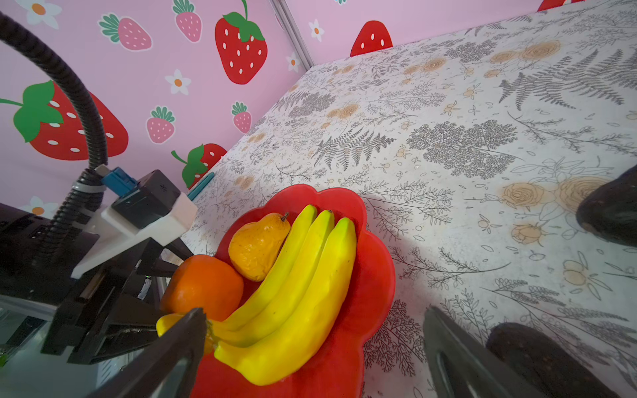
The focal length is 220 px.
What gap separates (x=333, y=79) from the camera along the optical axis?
0.62 meters

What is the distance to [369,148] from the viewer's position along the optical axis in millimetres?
360

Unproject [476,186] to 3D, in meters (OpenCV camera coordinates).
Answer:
(0.170, -0.009, 0.233)

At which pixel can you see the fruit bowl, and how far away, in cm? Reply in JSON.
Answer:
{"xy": [376, 275], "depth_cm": 18.7}

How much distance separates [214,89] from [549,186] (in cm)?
77.6

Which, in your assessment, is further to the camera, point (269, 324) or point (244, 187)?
point (244, 187)

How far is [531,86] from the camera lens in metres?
0.28

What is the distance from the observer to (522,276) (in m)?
0.17

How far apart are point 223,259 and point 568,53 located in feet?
1.66

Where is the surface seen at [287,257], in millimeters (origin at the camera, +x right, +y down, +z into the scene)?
(-30, 65, 247)

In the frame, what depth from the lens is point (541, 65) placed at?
0.950 ft

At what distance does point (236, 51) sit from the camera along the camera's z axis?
0.70 meters

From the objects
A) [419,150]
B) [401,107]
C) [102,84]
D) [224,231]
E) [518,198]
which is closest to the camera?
[518,198]

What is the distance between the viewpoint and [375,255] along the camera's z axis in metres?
0.19

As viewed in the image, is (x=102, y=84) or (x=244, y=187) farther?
(x=102, y=84)

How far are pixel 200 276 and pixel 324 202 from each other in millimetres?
152

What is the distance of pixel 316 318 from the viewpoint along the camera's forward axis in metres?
0.18
